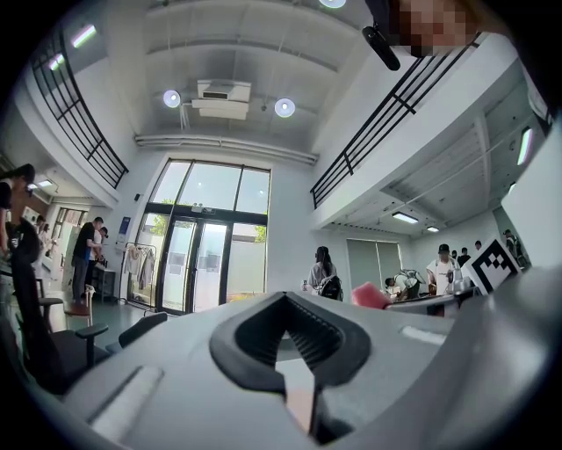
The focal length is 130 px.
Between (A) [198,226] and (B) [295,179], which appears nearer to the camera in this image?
(A) [198,226]

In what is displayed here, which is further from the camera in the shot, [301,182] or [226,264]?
[301,182]

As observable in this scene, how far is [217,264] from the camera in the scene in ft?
9.07

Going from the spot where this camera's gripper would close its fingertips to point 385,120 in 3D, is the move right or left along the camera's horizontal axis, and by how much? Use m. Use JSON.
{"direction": "right", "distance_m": 1.713}

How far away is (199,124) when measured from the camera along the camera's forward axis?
3.28 metres

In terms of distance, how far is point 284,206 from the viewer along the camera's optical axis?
3436mm

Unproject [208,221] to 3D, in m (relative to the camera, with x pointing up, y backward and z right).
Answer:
(0.153, -3.016, -1.802)

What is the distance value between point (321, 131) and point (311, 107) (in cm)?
87.1

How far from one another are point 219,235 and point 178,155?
293.4cm

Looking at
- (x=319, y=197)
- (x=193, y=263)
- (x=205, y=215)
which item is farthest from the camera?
(x=319, y=197)

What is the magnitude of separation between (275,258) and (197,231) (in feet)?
6.47

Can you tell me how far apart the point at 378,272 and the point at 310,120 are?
207.32 inches

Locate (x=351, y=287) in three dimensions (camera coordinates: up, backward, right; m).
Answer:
(-1.655, -3.220, 1.892)

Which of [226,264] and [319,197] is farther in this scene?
[319,197]

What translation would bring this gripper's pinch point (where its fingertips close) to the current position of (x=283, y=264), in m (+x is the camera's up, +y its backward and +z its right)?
(-0.796, -2.823, 0.012)

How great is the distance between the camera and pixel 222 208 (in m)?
3.23

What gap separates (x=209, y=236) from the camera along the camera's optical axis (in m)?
2.92

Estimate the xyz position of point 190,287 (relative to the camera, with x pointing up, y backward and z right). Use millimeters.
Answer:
(-1320, -2419, -2005)

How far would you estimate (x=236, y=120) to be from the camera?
3.41m

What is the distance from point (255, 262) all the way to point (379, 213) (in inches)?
128.16

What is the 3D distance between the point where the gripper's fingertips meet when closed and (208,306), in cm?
325.7

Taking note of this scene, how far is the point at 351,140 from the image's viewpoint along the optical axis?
224.5 centimetres

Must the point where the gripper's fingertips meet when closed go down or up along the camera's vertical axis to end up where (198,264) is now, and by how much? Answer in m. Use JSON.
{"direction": "down", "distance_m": 0.792}

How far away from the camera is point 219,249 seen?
289.2cm

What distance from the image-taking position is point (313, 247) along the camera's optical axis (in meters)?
3.26

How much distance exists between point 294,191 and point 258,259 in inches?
82.76

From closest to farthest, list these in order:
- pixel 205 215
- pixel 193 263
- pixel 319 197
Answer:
pixel 193 263
pixel 205 215
pixel 319 197
